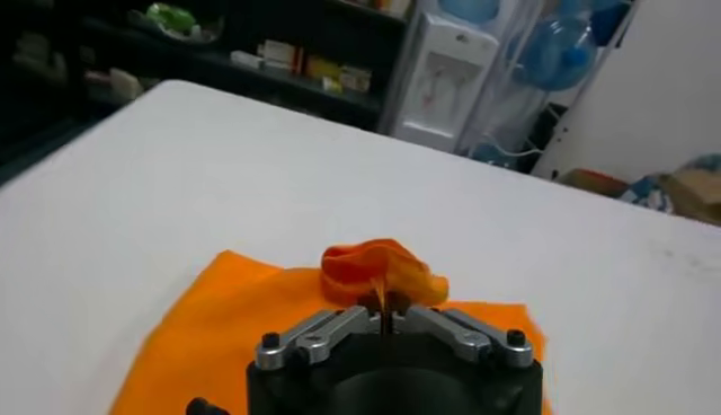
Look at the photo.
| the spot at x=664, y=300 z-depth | 19.4 inches. |
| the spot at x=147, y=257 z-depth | 12.8 inches. |
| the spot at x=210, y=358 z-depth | 10.8 inches. |
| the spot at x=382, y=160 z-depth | 22.9 inches. |
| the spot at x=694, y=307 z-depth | 19.7 inches. |
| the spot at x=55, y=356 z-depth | 9.7 inches. |
